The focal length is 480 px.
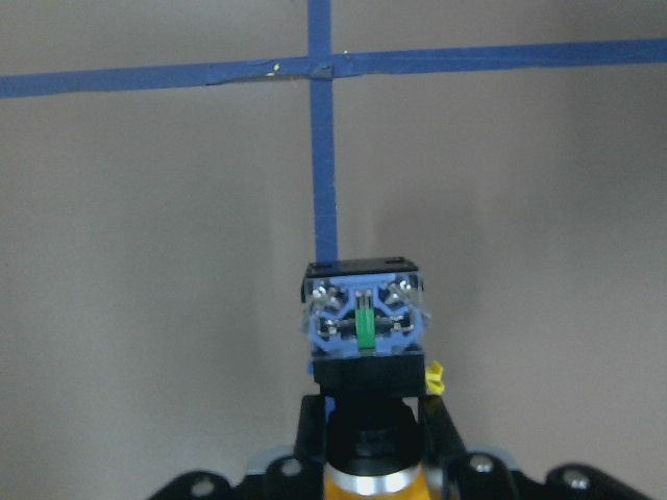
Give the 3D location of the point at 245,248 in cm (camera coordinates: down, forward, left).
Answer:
(-0.1, 21.6, 4.0)

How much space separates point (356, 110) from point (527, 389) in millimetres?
144

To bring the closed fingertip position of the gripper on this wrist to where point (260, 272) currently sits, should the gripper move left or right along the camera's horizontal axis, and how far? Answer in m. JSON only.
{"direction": "left", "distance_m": 0.046}

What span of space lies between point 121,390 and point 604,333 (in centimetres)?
22.0

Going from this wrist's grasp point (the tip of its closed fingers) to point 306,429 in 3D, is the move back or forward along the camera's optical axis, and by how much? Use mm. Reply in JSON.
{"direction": "back", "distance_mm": 26}

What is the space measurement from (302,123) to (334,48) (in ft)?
0.112

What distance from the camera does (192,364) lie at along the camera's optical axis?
8.74 inches

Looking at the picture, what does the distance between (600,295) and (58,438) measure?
0.843 ft

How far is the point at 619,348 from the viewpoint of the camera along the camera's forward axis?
0.212m

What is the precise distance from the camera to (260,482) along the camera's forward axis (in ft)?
0.372

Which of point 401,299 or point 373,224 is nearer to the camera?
point 401,299

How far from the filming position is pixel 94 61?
21.1cm

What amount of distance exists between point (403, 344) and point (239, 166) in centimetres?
11.3

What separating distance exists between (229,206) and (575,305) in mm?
158

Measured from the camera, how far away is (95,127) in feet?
0.702

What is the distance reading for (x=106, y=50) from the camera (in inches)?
8.28

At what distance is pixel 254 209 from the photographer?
21.4 cm

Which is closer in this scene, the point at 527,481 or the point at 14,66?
the point at 527,481

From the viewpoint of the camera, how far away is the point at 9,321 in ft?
0.736

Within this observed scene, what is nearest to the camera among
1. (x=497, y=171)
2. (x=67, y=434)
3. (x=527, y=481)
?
(x=527, y=481)

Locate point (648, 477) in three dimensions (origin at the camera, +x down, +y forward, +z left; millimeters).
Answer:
(102, 217, -142)

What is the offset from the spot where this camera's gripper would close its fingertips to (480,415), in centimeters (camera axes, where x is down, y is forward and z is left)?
(1.6, 5.7, -5.4)

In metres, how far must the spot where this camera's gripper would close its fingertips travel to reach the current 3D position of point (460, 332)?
0.073

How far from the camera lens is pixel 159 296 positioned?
0.721 ft

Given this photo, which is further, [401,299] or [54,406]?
[54,406]

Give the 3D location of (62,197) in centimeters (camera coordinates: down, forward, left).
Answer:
(-2.5, 21.8, 12.3)

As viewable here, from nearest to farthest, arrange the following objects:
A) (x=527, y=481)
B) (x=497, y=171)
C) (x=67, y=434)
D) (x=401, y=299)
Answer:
(x=527, y=481), (x=401, y=299), (x=497, y=171), (x=67, y=434)
